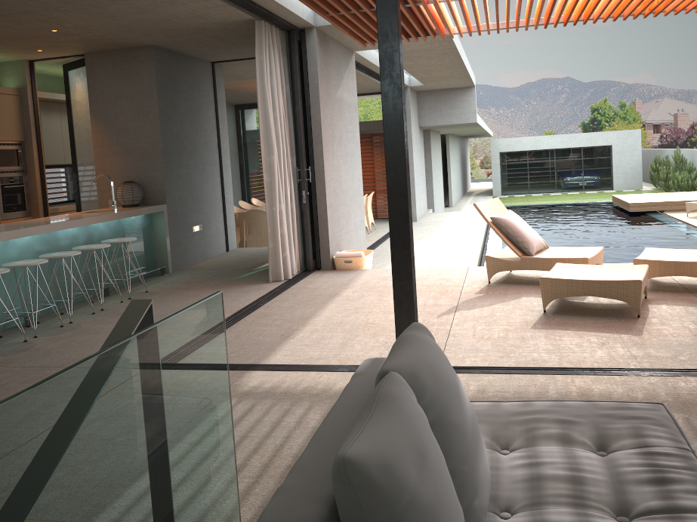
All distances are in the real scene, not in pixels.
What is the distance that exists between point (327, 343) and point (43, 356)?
7.10 ft

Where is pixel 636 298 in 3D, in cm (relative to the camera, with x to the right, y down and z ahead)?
(222, 28, 519)

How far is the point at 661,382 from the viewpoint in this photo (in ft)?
12.4

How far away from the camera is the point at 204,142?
32.0 feet

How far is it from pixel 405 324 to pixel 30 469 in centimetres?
293

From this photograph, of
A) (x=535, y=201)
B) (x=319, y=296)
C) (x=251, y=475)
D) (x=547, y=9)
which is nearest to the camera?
(x=251, y=475)

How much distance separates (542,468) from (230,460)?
933 mm

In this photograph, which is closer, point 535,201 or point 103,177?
point 103,177

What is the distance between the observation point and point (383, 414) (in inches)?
51.2

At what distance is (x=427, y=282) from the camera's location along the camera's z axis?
23.4 feet

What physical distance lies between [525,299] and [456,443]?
182 inches

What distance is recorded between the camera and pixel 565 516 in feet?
5.85

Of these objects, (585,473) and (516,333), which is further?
(516,333)

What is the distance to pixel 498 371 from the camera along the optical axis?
4.12m

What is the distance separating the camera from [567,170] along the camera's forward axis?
3164cm

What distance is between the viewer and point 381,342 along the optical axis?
500 cm

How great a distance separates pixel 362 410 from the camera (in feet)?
4.47

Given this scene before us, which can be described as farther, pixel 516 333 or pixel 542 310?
pixel 542 310

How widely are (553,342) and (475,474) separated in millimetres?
3227

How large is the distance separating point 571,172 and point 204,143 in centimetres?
2544

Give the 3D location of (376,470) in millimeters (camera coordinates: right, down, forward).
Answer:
(46, 340, 1121)

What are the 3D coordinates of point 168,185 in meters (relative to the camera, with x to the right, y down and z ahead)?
(-2.36, -1.00, 8.70)

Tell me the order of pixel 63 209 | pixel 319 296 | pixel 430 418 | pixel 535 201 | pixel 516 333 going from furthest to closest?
pixel 535 201
pixel 63 209
pixel 319 296
pixel 516 333
pixel 430 418
